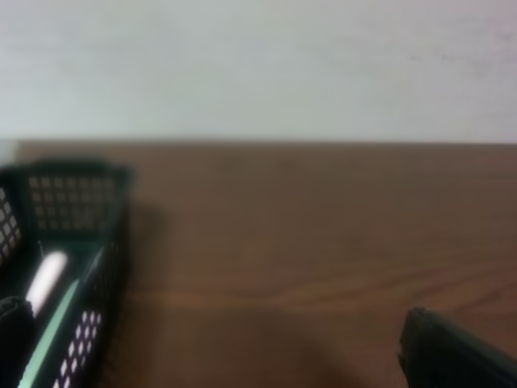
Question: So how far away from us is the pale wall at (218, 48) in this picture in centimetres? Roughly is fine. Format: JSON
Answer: {"result_cm": 53}

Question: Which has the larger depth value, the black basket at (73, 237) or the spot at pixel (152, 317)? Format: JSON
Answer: {"result": "black basket at (73, 237)"}

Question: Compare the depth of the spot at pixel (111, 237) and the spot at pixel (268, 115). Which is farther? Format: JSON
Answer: {"result": "spot at pixel (268, 115)"}

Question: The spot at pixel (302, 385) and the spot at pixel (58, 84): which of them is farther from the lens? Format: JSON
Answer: {"result": "spot at pixel (58, 84)"}

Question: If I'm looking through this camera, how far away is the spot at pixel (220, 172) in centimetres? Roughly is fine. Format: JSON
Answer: {"result_cm": 53}

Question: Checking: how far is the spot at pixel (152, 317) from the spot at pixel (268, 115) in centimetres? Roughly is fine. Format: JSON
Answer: {"result_cm": 37}

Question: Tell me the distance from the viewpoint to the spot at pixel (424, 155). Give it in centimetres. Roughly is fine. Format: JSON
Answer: {"result_cm": 60}

